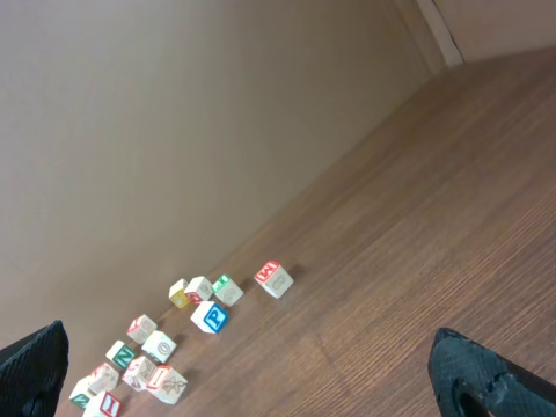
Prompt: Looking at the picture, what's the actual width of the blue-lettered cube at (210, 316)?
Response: I'd put it at 1.6 inches.

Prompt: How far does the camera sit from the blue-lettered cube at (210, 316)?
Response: About 19.3 inches.

